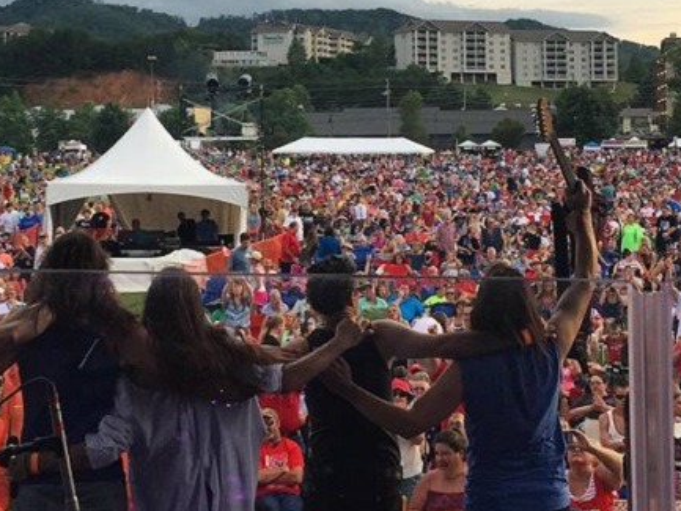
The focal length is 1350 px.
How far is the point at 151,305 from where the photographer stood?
3.88 metres

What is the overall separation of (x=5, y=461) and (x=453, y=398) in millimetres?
1329

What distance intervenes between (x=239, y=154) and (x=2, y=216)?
41573 millimetres

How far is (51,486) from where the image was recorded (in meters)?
3.90

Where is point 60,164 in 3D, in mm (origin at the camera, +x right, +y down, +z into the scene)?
(-12595, -4103, 60439)

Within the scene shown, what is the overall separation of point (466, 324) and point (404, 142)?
4575 cm

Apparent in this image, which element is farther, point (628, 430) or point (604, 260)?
point (604, 260)

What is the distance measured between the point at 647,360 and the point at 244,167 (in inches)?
2049

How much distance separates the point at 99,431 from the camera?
3906 millimetres

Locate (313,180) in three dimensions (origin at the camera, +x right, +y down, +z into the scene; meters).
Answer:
(-0.90, -2.54, 45.29)

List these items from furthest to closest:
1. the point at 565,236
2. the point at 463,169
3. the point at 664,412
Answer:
1. the point at 463,169
2. the point at 565,236
3. the point at 664,412

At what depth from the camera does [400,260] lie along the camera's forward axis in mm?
19082

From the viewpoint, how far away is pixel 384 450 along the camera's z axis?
4140mm

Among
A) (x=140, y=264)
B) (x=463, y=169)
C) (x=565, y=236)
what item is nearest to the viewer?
(x=565, y=236)

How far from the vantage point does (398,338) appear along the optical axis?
13.1 feet

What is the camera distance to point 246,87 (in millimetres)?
28890

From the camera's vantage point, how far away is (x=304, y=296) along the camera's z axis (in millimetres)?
3936

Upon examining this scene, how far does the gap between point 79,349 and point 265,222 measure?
903 inches

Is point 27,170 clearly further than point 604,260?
Yes

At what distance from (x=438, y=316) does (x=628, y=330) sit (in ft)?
1.81

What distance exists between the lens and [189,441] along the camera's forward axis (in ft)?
13.0

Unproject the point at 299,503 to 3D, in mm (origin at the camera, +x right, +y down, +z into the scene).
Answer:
(-125, 759, 4136)

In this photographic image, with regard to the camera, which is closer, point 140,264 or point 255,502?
point 255,502
